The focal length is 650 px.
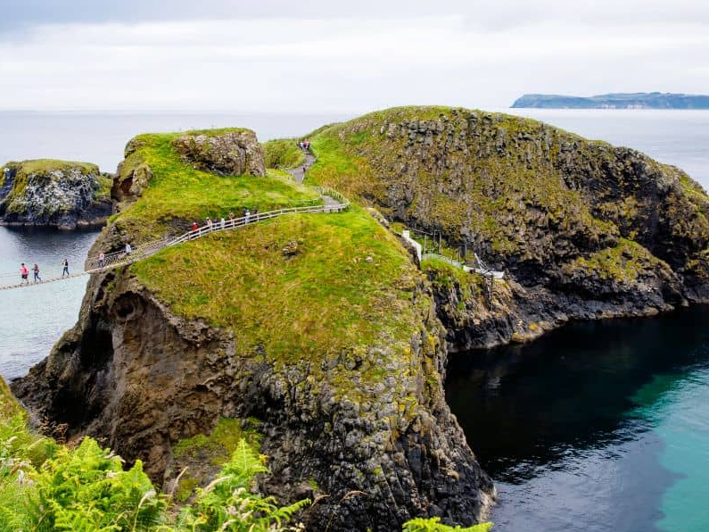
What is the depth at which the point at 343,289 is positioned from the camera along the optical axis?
47102 mm

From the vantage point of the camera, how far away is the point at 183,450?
41.5 meters

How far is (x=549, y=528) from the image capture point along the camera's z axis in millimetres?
40644

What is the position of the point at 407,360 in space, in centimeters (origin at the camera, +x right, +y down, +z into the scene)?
(342, 615, 4240)

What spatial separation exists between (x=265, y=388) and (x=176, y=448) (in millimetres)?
7046

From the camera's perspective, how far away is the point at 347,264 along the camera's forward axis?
49.3 m

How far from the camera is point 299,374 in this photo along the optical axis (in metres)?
41.9

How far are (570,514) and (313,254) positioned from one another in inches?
1012

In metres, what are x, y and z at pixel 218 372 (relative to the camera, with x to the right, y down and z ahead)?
(-9.37, 7.31, 43.92)

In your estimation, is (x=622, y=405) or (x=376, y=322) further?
(x=622, y=405)

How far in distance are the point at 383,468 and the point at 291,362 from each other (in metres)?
9.42

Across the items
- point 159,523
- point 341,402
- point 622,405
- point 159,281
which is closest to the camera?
point 159,523

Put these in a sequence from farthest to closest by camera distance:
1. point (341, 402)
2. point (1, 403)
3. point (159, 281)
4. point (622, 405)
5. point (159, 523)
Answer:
point (622, 405) → point (159, 281) → point (341, 402) → point (1, 403) → point (159, 523)

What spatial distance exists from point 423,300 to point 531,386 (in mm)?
23410

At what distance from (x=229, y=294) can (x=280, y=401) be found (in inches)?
401

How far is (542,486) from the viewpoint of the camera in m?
45.9

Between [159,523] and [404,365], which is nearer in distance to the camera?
[159,523]

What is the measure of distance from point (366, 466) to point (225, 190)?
3071 centimetres

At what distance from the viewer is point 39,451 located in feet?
62.1

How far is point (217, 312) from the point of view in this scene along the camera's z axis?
46.1 meters

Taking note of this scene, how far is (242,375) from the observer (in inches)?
1714

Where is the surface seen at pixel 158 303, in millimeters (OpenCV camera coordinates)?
(-13934, 2629, 45292)
